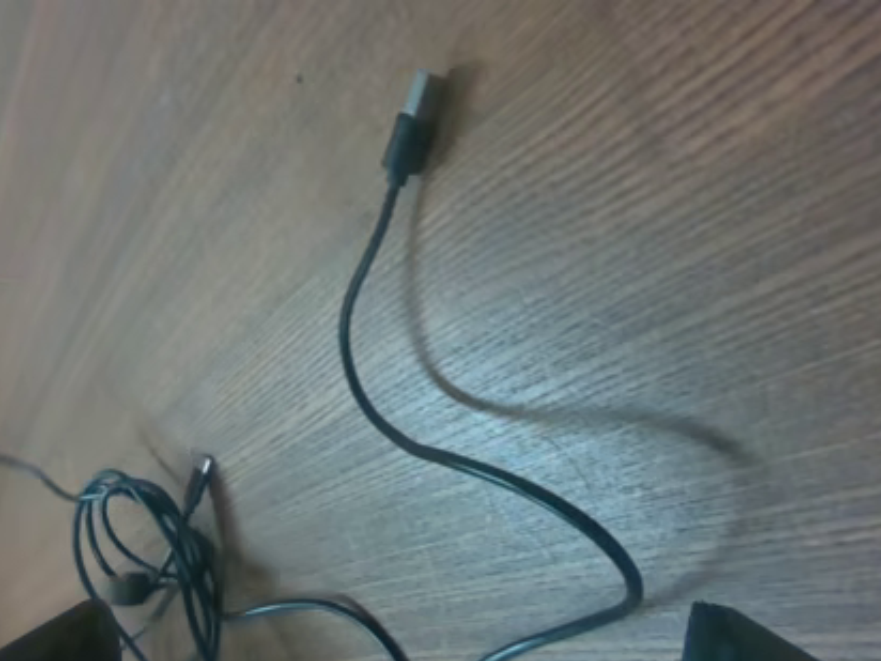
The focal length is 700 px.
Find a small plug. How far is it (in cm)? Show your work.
Location: (413, 127)
Edges: (397, 184), (433, 76)
Size in the image = sqrt((433 - 397)**2 + (184 - 76)**2) = 114 px
Actual size ~ 3.2 cm
Distance = focal length * actual size / size in the image = 700 * 3.2 / 114 = 19.6 cm
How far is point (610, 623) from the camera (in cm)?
17.1
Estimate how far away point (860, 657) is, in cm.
13.0
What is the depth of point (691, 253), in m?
0.149
